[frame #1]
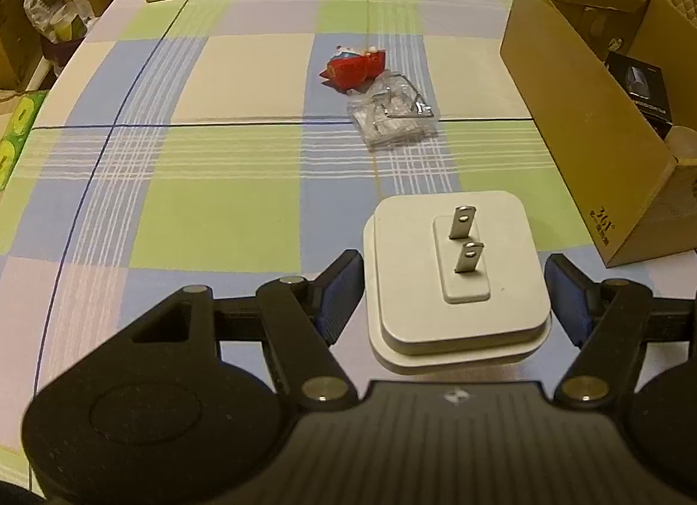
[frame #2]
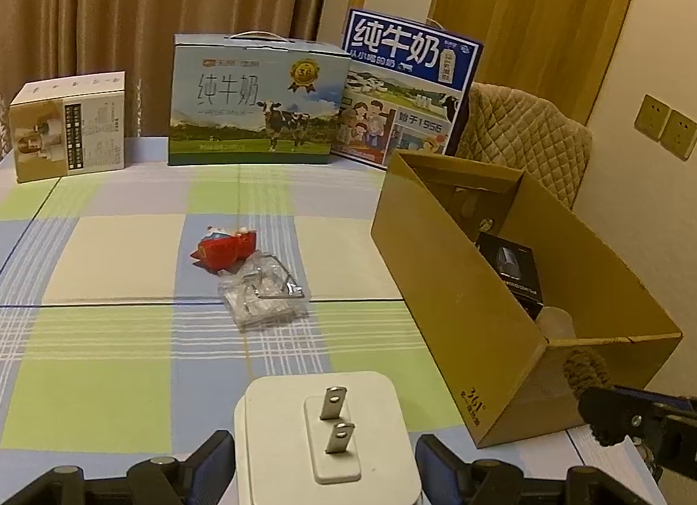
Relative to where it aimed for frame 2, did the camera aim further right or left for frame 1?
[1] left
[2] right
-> [1] left
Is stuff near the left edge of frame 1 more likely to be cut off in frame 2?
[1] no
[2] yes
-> [2] yes
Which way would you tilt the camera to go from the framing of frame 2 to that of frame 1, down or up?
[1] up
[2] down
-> [2] down
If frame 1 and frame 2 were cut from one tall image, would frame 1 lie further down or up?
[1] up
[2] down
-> [2] down
